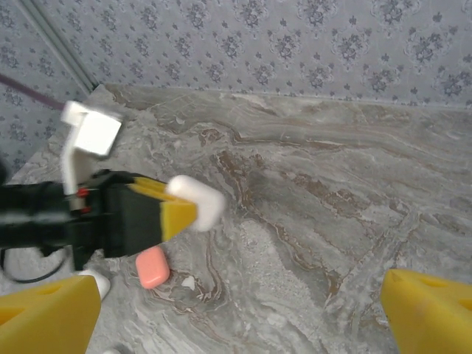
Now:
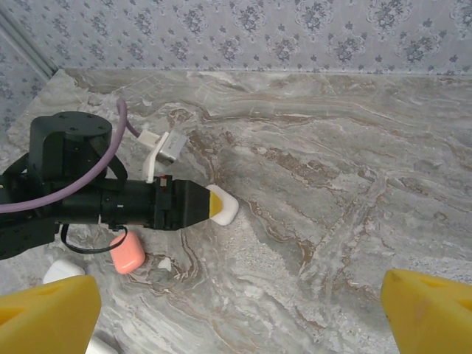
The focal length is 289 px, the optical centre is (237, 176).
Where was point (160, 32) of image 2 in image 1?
[198, 55]
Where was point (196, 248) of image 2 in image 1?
[221, 269]
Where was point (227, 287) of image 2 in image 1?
[250, 313]
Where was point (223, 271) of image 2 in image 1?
[246, 294]
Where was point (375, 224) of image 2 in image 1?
[406, 260]
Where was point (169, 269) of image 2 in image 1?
[192, 288]
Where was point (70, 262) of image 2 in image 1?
[96, 272]
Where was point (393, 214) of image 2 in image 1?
[426, 252]
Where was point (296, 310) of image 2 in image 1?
[320, 344]
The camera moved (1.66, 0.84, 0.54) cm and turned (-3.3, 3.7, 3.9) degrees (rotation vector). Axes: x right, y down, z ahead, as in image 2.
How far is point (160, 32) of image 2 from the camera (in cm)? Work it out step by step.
Match in image 1: (198, 55)
Lens distortion: small
Without the rotation = (198, 55) rotated by (3.3, -3.7, -3.9) degrees = (168, 37)
Parallax in x = 168 - 160 = 8 px, too small to triangulate
Depth ~ 60.0 cm
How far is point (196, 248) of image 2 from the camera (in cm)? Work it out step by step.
Match in image 1: (221, 269)
Lens distortion: small
Without the rotation = (221, 269) rotated by (3.3, -3.7, -3.9) degrees = (208, 253)
Parallax in x = 208 - 196 = 12 px
Pixels from centre = 208 - 237 = -29 px
Depth = (focal length * move right - pixels from centre * move ahead) / parallax = (289 * 1.66 - (-29) * 0.54) / 12 = (479.74 - (-15.66)) / 12 = 495.4 / 12 = 41.3 cm
